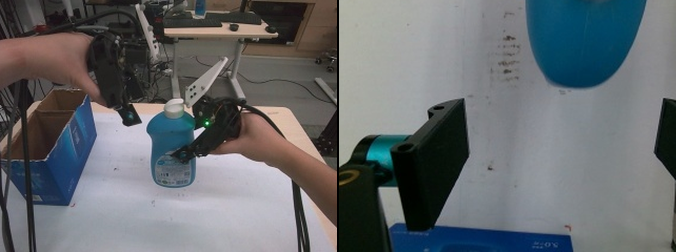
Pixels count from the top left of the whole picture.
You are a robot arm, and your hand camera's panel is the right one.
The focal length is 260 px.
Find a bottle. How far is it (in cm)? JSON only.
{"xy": [585, 24], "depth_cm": 10.2}
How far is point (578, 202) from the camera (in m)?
0.359
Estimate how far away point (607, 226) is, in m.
0.360
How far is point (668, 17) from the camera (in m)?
0.356
